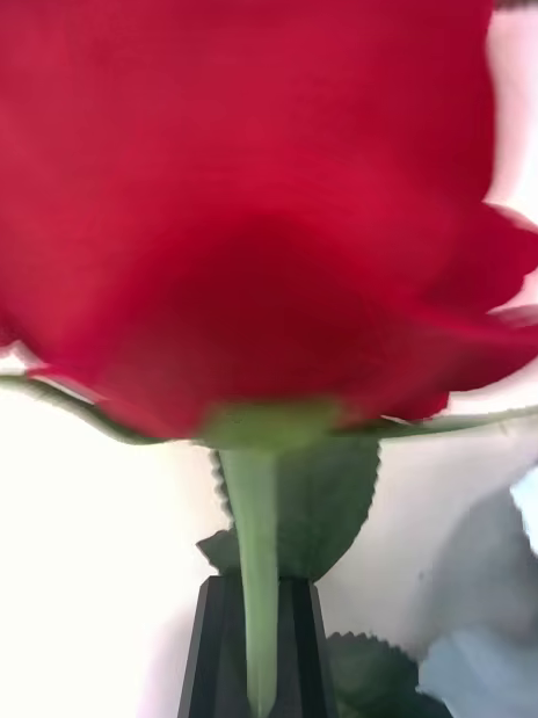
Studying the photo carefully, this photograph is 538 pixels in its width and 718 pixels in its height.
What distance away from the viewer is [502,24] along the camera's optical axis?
0.366 ft

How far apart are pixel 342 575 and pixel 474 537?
1.37 inches

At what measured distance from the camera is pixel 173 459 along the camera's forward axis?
0.105m

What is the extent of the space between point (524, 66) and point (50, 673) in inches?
7.27

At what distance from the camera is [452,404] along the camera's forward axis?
111 millimetres

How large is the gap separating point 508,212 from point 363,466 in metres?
0.071

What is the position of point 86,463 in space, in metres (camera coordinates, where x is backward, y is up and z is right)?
(-0.103, -0.024, -0.042)

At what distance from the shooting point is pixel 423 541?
0.112 m

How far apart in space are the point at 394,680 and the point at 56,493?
3.63 inches

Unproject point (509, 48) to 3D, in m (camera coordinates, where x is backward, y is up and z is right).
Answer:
(-0.112, 0.076, 0.059)

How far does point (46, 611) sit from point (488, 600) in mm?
107

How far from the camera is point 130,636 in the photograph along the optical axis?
104mm

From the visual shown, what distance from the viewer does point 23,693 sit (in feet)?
0.335

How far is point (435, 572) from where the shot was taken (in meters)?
0.112

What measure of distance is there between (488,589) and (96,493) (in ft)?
0.324

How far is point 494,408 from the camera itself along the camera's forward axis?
113 mm

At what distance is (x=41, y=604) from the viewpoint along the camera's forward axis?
0.336 feet

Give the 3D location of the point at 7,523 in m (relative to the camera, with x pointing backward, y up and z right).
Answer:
(-0.102, -0.038, -0.060)
